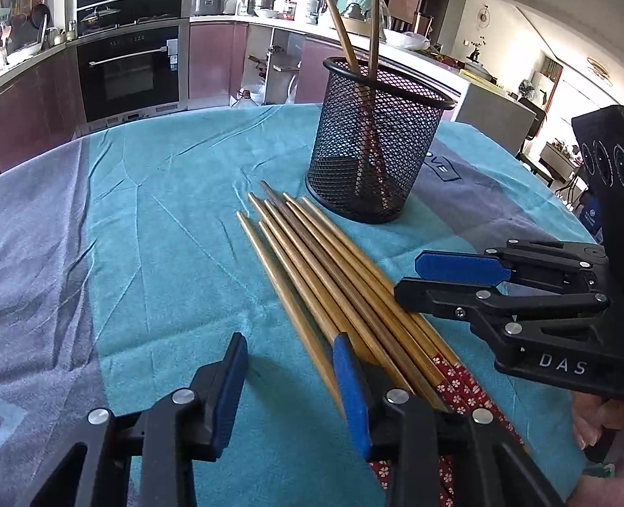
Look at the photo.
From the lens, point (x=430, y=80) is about 25 inches away.
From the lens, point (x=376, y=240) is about 7 inches away.
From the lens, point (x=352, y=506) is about 3 inches away.
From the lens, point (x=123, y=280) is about 5 inches away.
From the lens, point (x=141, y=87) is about 64 inches away.
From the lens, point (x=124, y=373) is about 4 inches away.
